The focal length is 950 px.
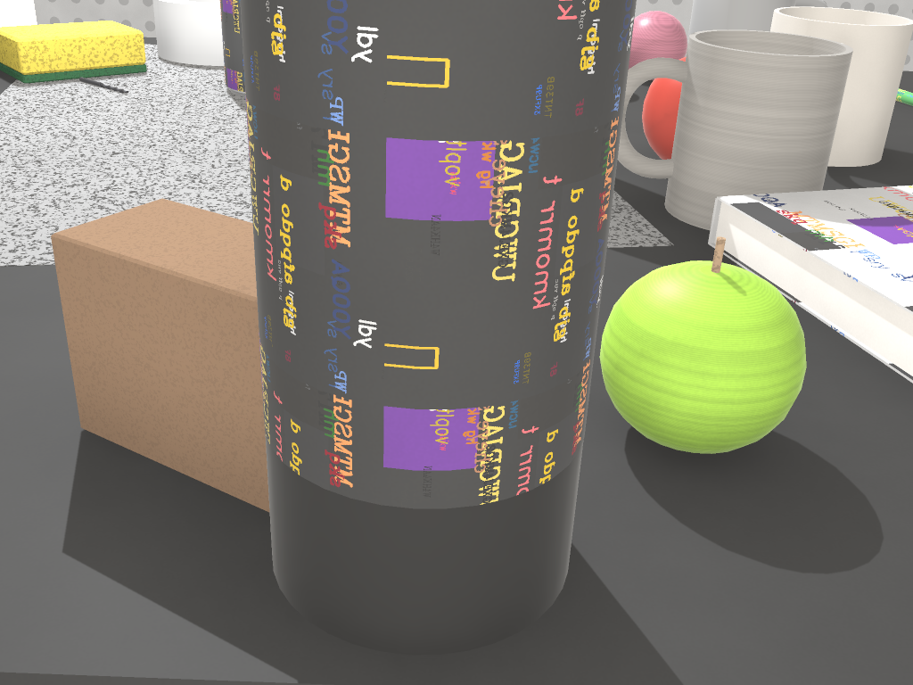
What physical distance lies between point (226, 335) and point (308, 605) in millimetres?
69

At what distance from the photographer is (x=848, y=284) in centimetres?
36.9

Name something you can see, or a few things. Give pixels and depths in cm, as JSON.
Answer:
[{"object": "mug", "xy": [744, 117], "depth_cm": 44.7}]

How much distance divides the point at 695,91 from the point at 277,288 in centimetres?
33.4

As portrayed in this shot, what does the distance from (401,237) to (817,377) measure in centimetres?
22.2

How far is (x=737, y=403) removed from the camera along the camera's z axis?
26.1 cm

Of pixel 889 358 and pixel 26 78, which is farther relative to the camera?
pixel 26 78

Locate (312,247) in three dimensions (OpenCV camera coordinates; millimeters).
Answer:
(-27, -18, 176)

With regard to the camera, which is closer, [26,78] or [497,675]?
[497,675]

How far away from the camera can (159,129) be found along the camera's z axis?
1.990ft

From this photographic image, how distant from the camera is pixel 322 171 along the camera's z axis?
0.168 meters

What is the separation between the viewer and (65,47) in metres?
0.717

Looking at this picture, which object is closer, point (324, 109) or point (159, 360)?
point (324, 109)

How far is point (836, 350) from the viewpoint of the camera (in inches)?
14.17

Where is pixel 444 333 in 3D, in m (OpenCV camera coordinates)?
(-0.002, -0.002, 0.176)

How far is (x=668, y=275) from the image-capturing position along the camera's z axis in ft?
0.911

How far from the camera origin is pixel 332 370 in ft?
0.606

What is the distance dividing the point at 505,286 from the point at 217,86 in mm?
613
